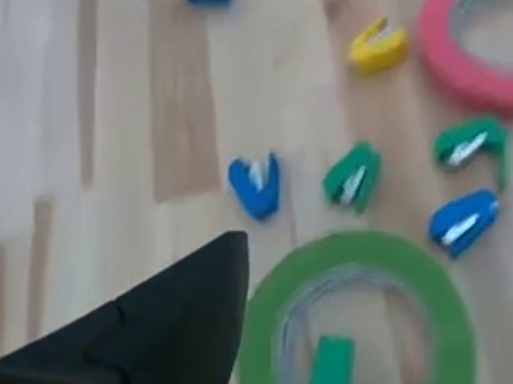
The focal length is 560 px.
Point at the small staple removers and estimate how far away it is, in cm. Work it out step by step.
Position in the image: (253, 185)
Endpoints: (252, 161), (261, 221)
Size in pixels = sqrt((261 - 252)**2 + (221 - 161)**2) = 61 px
Physical size ~ 3.8 cm
Depth = focal length * physical size / size in pixels = 560 * 3.8 / 61 = 34.9 cm
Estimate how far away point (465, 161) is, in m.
0.32
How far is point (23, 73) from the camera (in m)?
0.43
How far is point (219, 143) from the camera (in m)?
0.37
